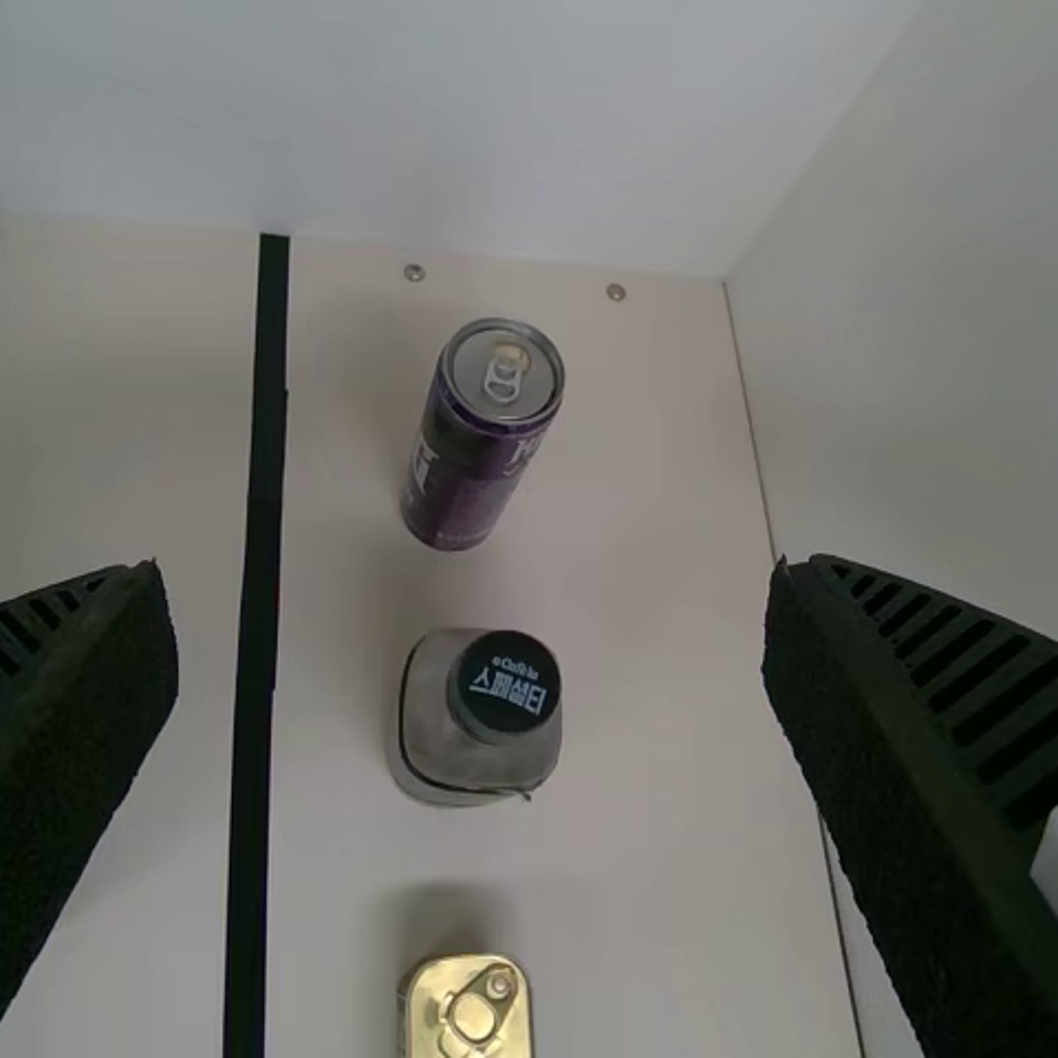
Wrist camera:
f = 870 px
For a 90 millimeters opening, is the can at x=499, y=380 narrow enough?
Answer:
yep
